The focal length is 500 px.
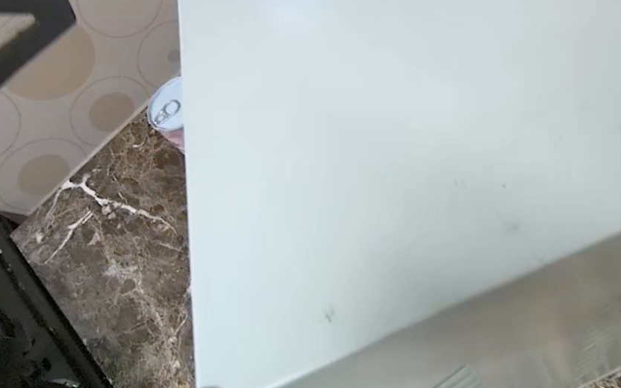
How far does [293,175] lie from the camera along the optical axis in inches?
6.89

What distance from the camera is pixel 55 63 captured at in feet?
2.42

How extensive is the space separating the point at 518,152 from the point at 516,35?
46 millimetres

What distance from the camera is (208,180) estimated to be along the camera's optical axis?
18.8 cm

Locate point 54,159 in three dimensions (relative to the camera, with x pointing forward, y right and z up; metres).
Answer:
(0.809, -0.331, 0.052)

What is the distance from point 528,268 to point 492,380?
0.446 ft

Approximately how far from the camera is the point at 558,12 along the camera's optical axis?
16.0 cm

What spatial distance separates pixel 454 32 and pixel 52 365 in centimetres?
58.3

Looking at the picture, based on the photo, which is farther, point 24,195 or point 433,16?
point 24,195

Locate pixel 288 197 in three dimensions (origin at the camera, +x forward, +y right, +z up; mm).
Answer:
(173, -5, 0)

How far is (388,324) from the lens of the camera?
0.467 ft

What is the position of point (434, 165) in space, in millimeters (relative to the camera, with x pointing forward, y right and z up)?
(156, 39, 8)

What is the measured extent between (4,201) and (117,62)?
0.715 ft

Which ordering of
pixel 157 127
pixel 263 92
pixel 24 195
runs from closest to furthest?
pixel 263 92 < pixel 157 127 < pixel 24 195

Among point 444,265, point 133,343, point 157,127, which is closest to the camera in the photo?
point 444,265

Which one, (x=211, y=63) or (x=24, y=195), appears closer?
(x=211, y=63)

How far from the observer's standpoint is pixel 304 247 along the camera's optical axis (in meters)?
0.16

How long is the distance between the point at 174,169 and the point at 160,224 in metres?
0.07

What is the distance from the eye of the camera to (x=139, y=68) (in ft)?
2.65

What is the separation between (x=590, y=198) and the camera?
13.1 cm

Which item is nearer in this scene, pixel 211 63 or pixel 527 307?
pixel 527 307

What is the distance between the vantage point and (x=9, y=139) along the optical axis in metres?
0.76

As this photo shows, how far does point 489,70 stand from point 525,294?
0.232 ft
